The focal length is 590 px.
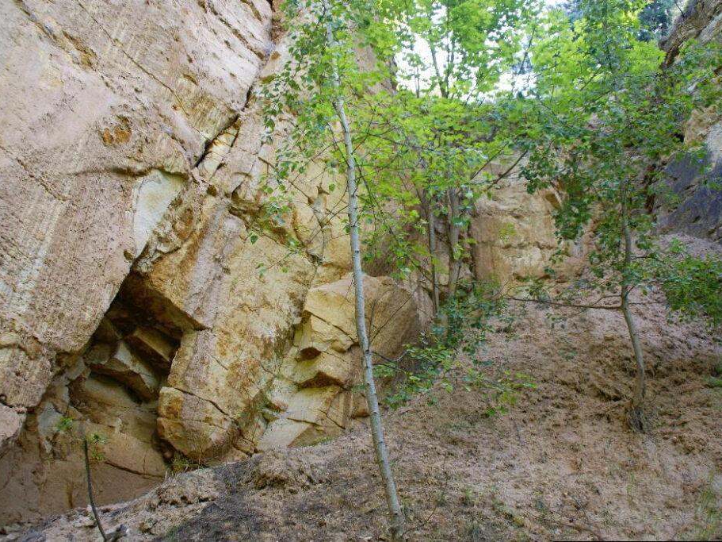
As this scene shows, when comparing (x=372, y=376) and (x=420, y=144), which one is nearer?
(x=372, y=376)

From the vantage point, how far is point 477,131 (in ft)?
42.6

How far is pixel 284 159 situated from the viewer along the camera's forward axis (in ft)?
37.5

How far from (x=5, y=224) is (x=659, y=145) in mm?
9392

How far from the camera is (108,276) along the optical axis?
8.51 metres

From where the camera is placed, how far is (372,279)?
1175 cm

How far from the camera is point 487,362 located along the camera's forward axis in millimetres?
8067

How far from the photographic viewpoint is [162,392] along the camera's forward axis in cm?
947

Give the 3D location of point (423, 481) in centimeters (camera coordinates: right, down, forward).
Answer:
(83, 280, 783)

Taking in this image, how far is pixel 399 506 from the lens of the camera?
6.50 m

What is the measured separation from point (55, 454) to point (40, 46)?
595cm

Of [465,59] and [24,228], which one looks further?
[465,59]

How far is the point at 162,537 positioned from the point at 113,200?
15.6 ft

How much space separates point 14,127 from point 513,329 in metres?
8.78

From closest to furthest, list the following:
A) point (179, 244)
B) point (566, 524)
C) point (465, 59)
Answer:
point (566, 524) → point (179, 244) → point (465, 59)

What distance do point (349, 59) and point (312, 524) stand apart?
6.09m

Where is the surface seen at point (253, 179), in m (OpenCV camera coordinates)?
(-1.99, -1.68, 10.78)

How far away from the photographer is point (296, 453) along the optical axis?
8915 mm

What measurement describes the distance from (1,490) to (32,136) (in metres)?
4.81

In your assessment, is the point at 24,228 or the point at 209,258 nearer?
the point at 24,228

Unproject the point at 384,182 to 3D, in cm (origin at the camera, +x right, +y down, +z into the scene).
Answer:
(39, -148, 977)

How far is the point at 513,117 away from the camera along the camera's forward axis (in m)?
9.99

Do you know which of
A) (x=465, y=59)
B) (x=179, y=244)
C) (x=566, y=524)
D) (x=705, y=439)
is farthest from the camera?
(x=465, y=59)
